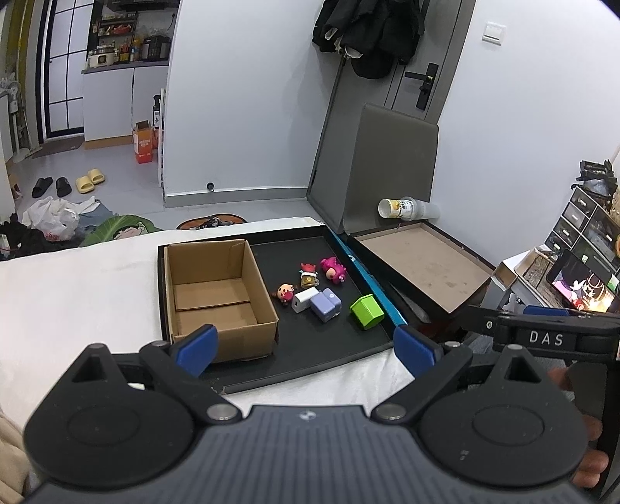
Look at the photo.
real distance pixel x=256, y=175 to pixel x=173, y=284:
130.7 cm
pixel x=452, y=180 vs pixel x=256, y=175 farther:
pixel x=256, y=175
nearer to lens (pixel x=275, y=19 / pixel x=246, y=433):
pixel x=246, y=433
distance from pixel x=453, y=104 to pixel x=95, y=327:
127.5 cm
depth at pixel x=173, y=284:
52.7 cm
spatial distance pixel x=275, y=19 to pixel x=246, y=433:
165.6 cm
pixel x=95, y=327 distance from lens:
41.7 cm
